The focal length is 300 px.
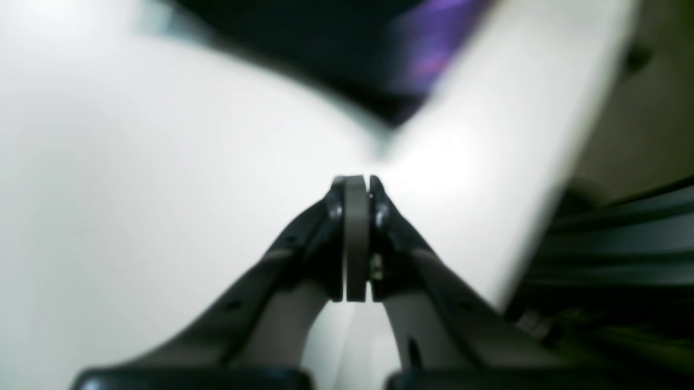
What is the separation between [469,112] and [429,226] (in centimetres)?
8.3

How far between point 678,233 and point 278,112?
0.24 meters

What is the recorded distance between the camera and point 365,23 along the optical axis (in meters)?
0.21

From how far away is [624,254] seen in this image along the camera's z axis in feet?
0.57

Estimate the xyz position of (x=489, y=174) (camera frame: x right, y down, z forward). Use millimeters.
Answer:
(90, -16, 195)

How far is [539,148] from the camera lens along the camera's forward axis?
197mm

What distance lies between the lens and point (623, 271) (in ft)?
0.55

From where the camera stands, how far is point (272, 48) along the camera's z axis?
0.21 m

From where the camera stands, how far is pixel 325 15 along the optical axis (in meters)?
0.21

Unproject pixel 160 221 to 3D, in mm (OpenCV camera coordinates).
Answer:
(-127, 15, 193)

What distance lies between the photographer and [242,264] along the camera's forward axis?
18.7cm

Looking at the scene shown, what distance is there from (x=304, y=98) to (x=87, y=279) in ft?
0.60

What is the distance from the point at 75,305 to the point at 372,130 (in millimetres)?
221

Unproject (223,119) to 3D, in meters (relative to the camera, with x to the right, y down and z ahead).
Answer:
(-0.089, -0.054, 0.203)

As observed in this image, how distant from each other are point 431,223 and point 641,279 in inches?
4.45

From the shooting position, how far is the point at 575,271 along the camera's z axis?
0.20m

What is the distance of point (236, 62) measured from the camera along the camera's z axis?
0.21m
